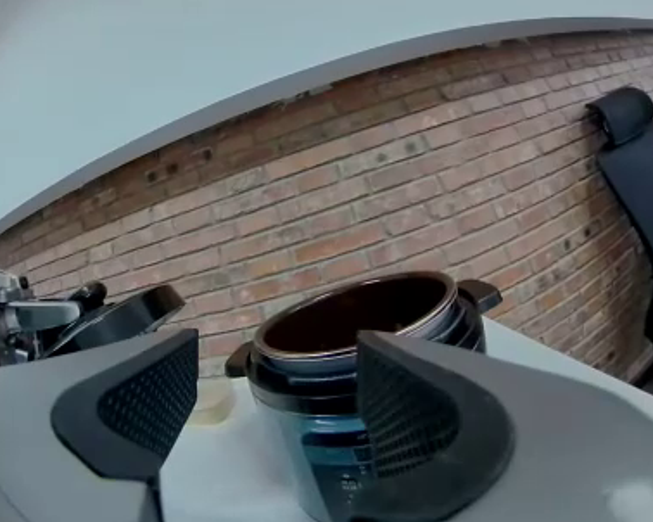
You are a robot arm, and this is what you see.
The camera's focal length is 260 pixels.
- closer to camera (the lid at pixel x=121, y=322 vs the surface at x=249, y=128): lid at pixel x=121, y=322
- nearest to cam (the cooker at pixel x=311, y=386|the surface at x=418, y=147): cooker at pixel x=311, y=386
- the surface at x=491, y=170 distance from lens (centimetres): 65
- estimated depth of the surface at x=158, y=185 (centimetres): 64
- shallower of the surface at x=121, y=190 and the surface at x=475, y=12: surface at x=475, y=12
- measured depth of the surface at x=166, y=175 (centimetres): 63
